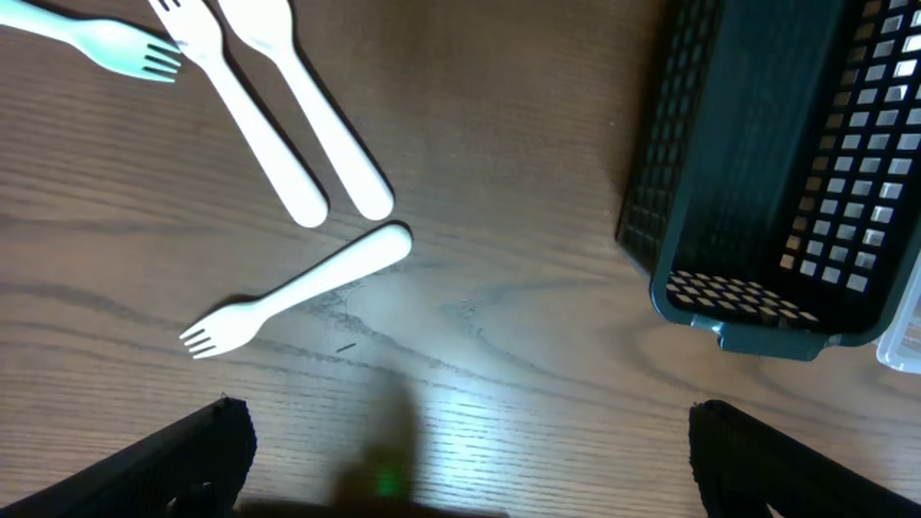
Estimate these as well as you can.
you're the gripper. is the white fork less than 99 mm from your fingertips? nope
